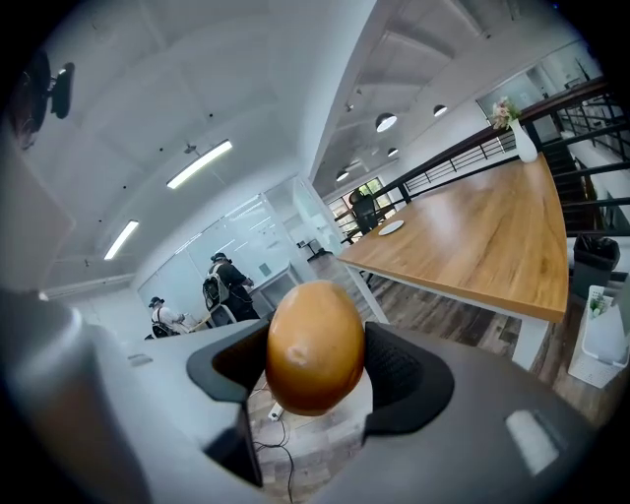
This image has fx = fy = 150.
From the lens, the surface at (387,312) is about 4.0 ft away.
Seen from the camera, the surface at (283,256) lies at a depth of 10.6 ft.
By my estimate, the surface at (307,236) is 20.3 ft from the camera.
Of the two, the surface at (211,189) and the surface at (404,126), the farther is the surface at (404,126).
